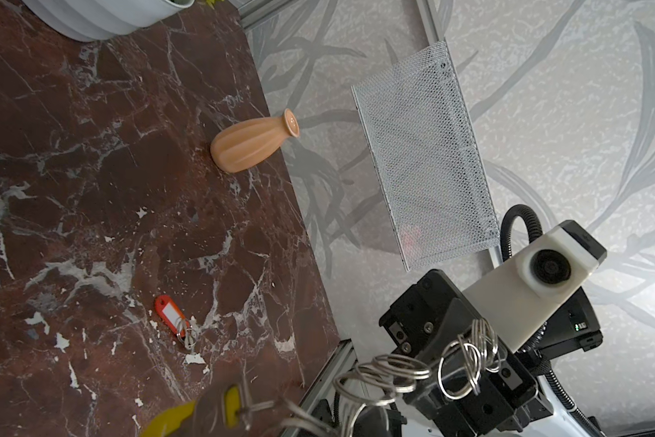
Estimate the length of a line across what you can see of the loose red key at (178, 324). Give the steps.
True span ~ 6.1 cm
Edges: (157, 297), (193, 343)
Apparent span = sqrt((193 - 157)**2 + (343 - 297)**2) = 58 px
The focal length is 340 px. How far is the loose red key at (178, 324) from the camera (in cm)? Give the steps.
Depth = focal length * true span / apparent span = 340 * 6.1 / 58 = 35.8 cm
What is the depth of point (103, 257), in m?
0.309
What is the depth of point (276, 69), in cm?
77.3
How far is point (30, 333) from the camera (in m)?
0.243
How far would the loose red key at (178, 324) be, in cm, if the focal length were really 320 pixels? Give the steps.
Depth = focal length * true span / apparent span = 320 * 6.1 / 58 = 33.7 cm
